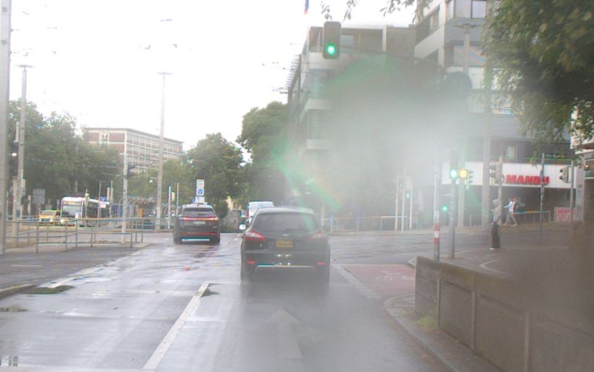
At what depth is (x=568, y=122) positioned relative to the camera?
1697 cm

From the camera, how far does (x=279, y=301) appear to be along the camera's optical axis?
15670 mm

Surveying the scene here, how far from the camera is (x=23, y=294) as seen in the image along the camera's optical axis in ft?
51.4

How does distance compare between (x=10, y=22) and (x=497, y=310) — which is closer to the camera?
(x=497, y=310)

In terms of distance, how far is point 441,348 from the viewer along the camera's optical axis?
10.3 m

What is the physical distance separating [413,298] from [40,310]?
6.05 m

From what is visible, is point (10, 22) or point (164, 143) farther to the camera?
point (164, 143)

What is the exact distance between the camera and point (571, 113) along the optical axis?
17801 millimetres

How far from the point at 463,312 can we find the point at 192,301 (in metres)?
5.32

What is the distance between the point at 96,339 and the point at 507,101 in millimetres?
8509

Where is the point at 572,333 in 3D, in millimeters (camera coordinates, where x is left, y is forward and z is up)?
(-1961, 7143, -1002)

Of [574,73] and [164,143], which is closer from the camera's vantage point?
[574,73]

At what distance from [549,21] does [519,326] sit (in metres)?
4.70

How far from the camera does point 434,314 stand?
40.7 feet

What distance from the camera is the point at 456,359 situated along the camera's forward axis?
9.53 m

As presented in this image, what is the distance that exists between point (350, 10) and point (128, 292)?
18.4 feet

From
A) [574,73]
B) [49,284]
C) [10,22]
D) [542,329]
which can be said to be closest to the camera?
[542,329]

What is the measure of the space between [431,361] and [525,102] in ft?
21.9

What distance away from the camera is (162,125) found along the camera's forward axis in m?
74.6

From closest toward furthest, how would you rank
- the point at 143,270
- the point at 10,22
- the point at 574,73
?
the point at 574,73
the point at 143,270
the point at 10,22

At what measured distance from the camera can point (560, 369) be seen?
7.40 m

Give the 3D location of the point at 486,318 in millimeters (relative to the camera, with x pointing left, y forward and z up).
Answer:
(-1881, 9921, -1252)

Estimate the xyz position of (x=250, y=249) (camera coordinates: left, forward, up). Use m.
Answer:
(0.89, 19.11, -1.16)
